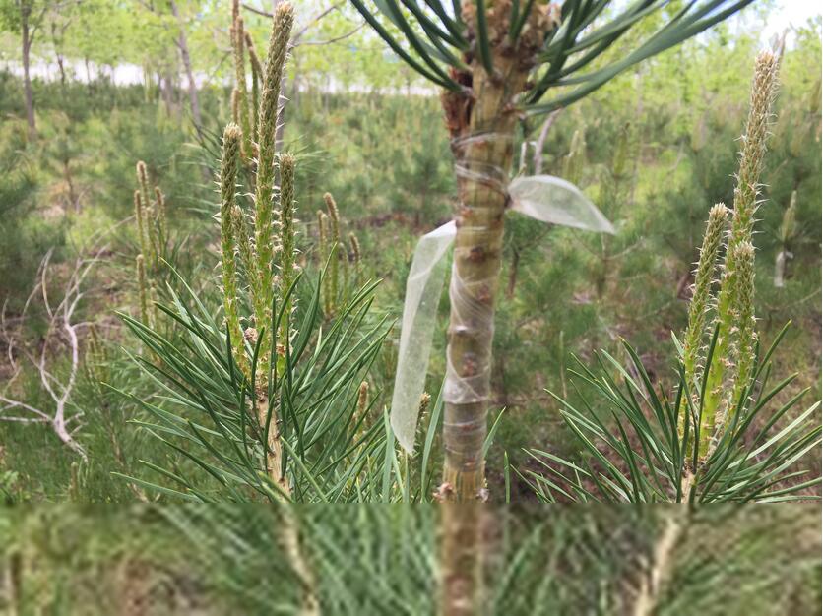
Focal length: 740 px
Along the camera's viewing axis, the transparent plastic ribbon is 31.1 centimeters out.
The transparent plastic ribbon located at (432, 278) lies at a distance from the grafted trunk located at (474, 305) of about 5.3 centimeters.
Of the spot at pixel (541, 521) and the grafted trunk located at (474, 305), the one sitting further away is the grafted trunk located at (474, 305).
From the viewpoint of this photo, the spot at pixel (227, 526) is 22.1 centimeters away.
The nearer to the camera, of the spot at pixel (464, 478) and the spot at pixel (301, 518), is the spot at pixel (301, 518).
